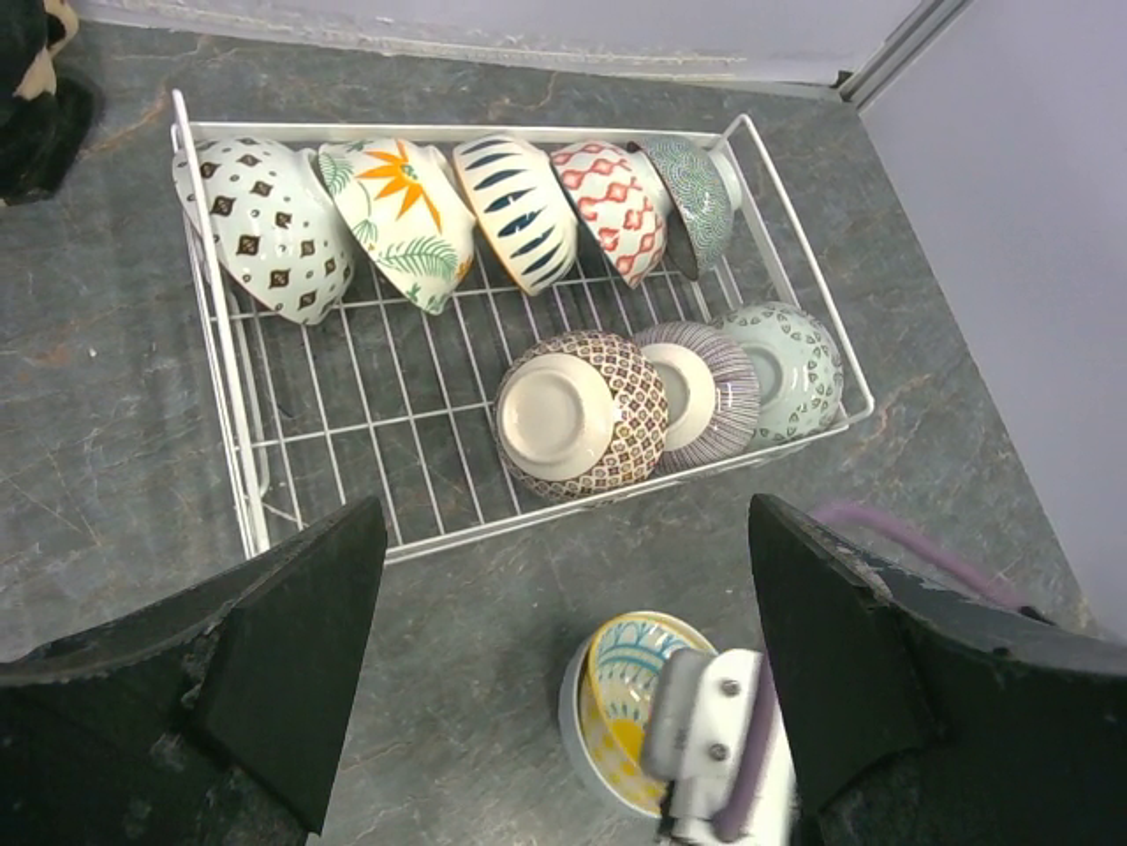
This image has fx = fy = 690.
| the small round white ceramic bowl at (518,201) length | 0.100 metres |
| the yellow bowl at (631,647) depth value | 0.427 metres |
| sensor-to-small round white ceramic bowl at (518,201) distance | 0.424 metres |
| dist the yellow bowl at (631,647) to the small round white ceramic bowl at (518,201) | 0.285 metres |
